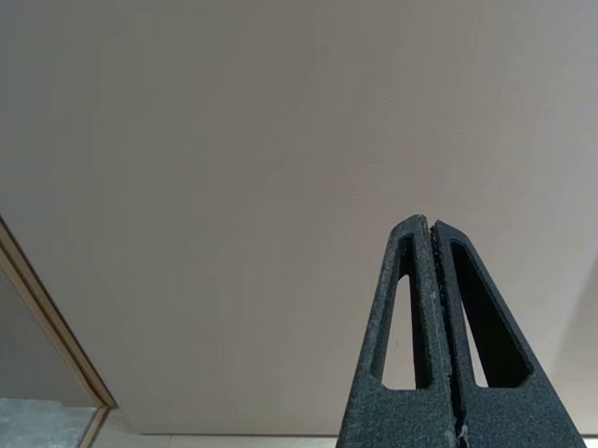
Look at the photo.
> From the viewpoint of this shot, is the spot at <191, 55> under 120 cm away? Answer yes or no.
yes
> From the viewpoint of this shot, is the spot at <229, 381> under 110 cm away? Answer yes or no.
yes
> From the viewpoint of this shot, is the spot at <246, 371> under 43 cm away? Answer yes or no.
no
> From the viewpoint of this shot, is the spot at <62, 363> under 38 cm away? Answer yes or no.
no
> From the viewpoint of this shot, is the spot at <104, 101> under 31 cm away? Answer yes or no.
no
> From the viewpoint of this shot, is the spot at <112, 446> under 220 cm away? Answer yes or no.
yes
